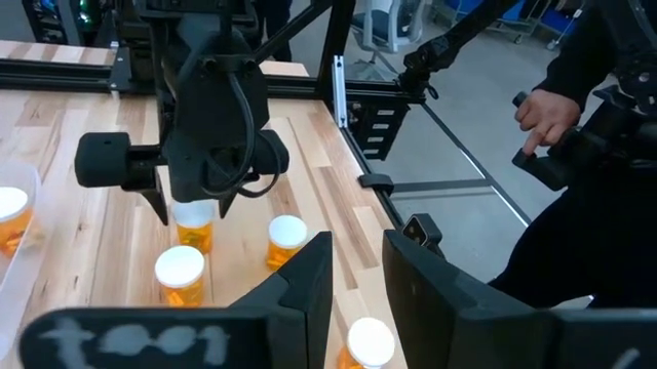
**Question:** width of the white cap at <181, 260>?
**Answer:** 45 millimeters

